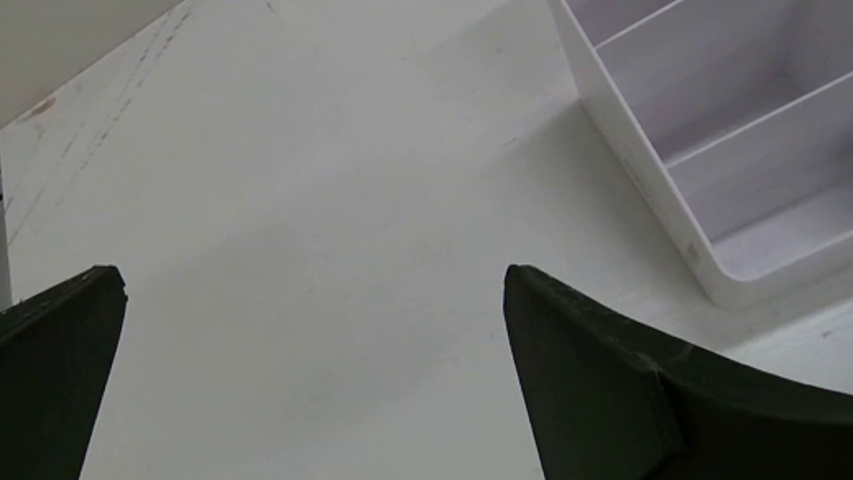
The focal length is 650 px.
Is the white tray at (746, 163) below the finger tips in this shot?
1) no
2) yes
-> 1
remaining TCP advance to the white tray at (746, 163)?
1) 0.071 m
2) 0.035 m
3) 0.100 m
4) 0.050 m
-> 3
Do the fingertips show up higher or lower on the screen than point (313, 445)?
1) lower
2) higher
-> 2
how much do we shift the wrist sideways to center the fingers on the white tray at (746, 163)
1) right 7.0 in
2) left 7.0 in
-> 1
